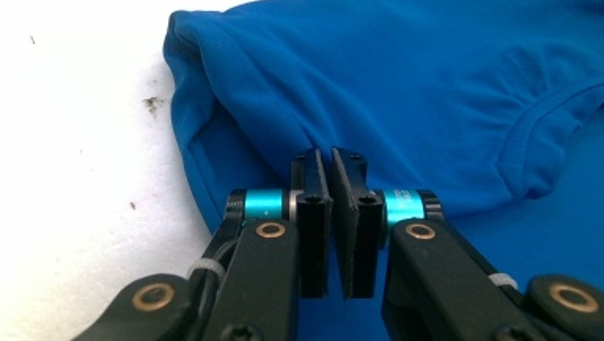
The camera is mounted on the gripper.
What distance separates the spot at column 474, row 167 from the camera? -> Looks like 15.3 cm.
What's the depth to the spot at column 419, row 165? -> 14.7 cm, roughly.
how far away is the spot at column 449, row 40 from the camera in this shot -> The spot at column 449, row 40 sits about 19.6 cm away.
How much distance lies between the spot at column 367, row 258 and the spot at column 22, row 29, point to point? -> approx 16.5 cm
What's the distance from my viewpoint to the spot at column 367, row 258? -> Maybe 8.6 cm.
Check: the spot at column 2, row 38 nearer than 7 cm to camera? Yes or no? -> no
